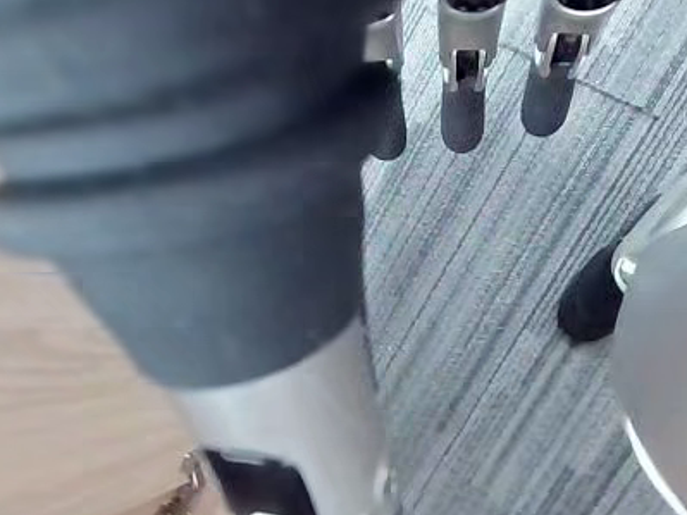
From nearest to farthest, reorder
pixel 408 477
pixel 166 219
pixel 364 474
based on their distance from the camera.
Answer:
pixel 166 219, pixel 364 474, pixel 408 477

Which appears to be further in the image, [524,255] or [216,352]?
[524,255]

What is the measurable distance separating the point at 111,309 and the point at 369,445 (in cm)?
4.0

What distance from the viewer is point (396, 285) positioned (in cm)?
65.5

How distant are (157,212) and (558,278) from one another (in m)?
0.59

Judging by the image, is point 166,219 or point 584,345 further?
point 584,345

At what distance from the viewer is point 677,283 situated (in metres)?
0.14

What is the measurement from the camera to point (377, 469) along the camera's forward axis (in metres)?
0.08

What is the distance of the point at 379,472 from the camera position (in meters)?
0.08

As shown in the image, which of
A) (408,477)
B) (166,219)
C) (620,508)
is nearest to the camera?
(166,219)

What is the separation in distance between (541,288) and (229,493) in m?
0.56

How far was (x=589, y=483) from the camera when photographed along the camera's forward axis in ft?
1.77

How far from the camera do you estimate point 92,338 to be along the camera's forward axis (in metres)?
0.40

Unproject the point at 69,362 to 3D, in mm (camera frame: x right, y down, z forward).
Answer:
(-193, 75, 393)

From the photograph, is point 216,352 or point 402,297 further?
point 402,297

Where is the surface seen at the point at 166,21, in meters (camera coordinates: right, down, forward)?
(-0.013, -0.017, 0.040)

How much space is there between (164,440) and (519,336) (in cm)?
38.6

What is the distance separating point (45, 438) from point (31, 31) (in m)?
0.43

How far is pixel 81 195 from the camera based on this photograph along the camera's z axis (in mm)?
45

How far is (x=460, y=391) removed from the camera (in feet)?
2.00

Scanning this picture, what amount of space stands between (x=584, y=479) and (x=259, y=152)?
0.62m

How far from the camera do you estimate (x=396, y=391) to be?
644 millimetres

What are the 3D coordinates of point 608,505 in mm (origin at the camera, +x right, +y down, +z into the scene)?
(284, 267, 530)
